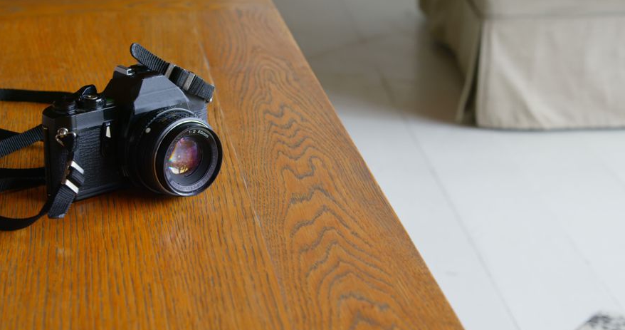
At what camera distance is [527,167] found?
1.56 m

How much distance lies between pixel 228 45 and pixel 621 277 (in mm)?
760

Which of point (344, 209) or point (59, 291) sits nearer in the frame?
point (59, 291)

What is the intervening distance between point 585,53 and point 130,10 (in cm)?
106

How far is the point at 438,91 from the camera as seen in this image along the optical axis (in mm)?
1882

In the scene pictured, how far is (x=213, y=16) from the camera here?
1113mm

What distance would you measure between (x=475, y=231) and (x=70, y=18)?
2.55ft

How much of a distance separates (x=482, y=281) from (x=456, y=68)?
2.99 ft

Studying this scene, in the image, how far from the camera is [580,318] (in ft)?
3.77

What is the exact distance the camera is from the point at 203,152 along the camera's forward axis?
26.0 inches

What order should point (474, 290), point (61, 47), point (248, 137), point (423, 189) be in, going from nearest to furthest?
1. point (248, 137)
2. point (61, 47)
3. point (474, 290)
4. point (423, 189)

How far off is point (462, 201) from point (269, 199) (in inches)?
32.5

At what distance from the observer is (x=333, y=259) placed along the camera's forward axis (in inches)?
23.4

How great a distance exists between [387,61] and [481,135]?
0.47 m

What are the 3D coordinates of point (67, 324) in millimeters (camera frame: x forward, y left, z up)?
(517, 173, -113)

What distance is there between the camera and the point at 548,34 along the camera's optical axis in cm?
167

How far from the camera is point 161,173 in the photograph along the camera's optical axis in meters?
0.62

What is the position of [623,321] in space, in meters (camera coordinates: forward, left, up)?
(1.15, -0.48, -0.24)

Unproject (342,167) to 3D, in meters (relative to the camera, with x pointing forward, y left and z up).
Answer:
(0.72, -0.03, 0.00)

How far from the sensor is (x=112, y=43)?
101 cm

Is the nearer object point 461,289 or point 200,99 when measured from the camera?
point 200,99

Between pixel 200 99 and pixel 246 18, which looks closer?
pixel 200 99

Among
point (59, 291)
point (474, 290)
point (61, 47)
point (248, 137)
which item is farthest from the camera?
point (474, 290)
